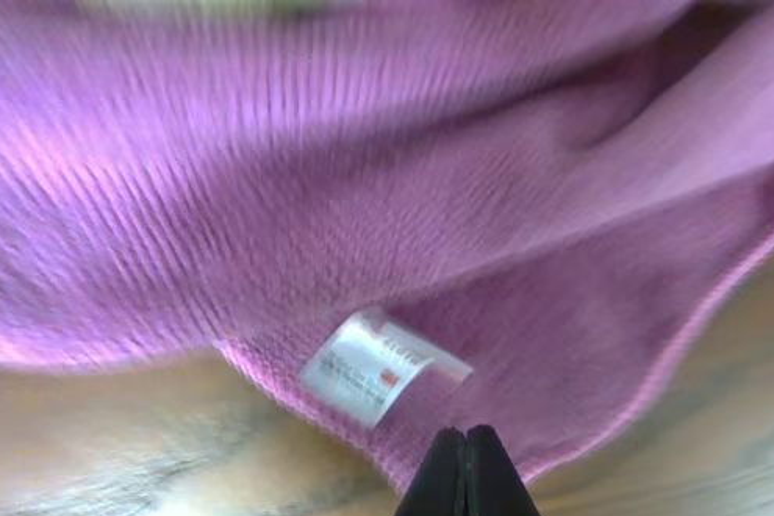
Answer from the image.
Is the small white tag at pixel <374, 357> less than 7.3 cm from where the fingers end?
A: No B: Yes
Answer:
B
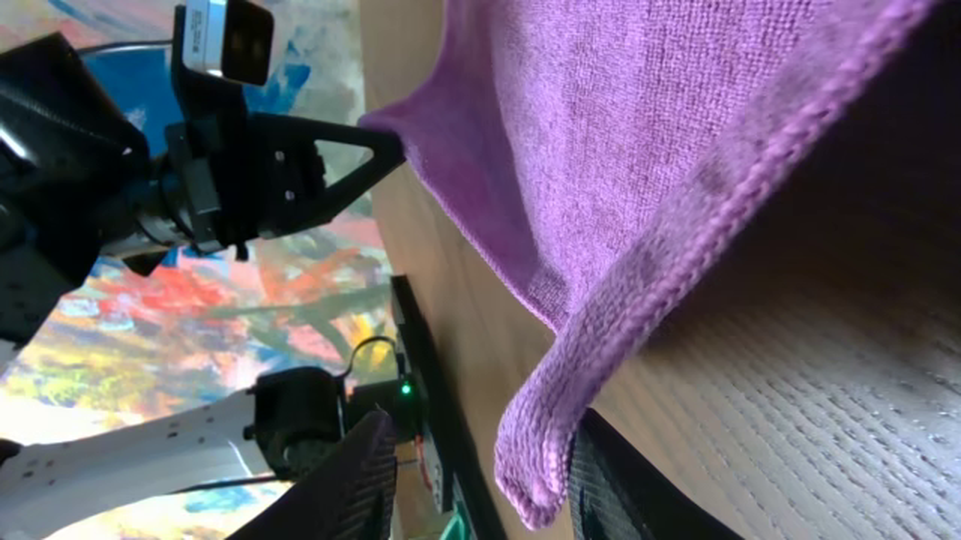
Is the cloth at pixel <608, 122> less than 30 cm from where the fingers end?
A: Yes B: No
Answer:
A
